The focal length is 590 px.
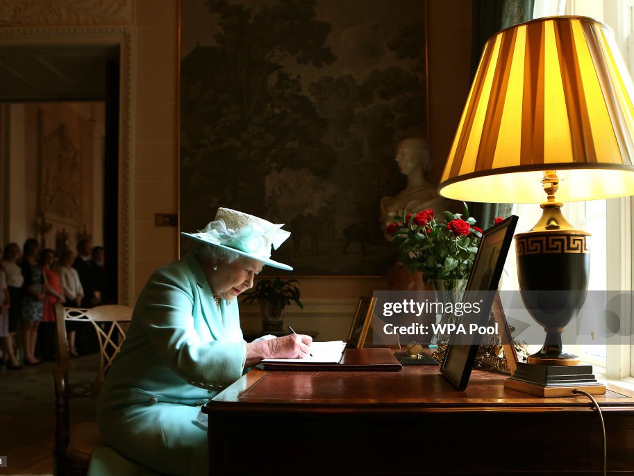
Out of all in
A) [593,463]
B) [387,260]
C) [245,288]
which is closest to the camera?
[593,463]

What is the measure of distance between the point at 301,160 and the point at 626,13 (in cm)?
253

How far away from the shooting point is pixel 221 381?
171 cm

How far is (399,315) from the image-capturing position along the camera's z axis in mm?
2724

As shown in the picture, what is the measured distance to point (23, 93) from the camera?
223 inches

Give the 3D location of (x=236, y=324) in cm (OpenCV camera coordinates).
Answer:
(-33, 35, 241)

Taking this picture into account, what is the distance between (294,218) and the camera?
455cm

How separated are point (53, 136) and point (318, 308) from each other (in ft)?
28.0

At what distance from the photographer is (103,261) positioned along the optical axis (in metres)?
10.4

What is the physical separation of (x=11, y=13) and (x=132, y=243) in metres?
2.08

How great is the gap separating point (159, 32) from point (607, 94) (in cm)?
414

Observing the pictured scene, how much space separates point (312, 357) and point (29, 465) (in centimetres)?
280

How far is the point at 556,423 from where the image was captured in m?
1.13

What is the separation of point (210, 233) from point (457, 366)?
3.43ft

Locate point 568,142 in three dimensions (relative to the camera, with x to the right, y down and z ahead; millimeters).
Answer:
(513, -196, 1225)

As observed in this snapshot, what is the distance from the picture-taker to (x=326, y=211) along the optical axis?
4546 millimetres

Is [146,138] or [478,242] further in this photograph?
[146,138]

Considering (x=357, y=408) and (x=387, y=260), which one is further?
(x=387, y=260)

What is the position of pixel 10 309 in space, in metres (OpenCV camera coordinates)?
(-4.09, 0.95, 7.82)

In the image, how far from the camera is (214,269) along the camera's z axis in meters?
2.13

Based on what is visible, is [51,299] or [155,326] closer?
[155,326]

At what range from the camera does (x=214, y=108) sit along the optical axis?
4616mm

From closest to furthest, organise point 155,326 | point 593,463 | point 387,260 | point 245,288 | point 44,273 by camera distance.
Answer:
point 593,463
point 155,326
point 245,288
point 387,260
point 44,273
